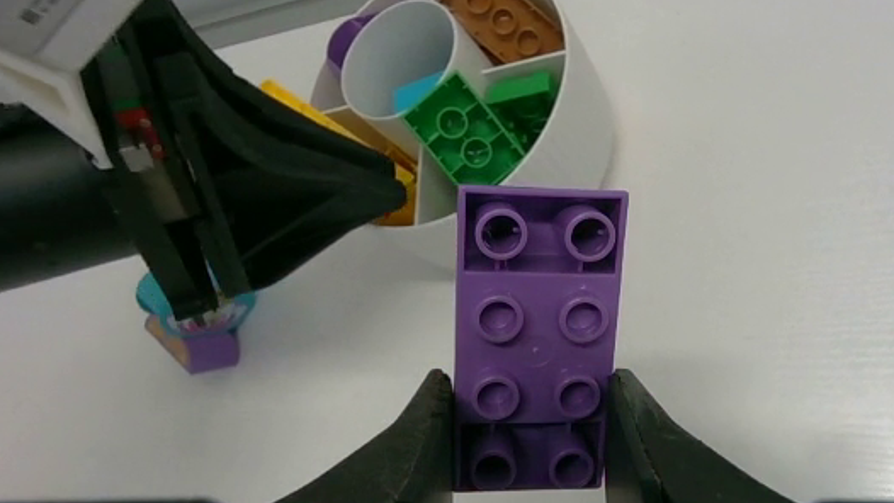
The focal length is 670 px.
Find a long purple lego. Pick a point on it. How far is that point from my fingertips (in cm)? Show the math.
Where the fingertips would meet: at (526, 385), depth ≈ 14.9 cm
Long purple lego: at (539, 250), depth ≈ 13.3 cm
Ahead = object depth - fingertip depth = 13.3 - 14.9 = -1.6 cm
Right of the fingertips ≈ 0.3 cm
Down from the fingertips ≈ -2.9 cm
Total distance = √(ahead² + right² + down²) = √((-1.6)² + 0.3² + (-2.9)²) = 3.3 cm
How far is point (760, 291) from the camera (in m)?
0.327
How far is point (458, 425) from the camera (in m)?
0.136
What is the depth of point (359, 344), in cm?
41.4
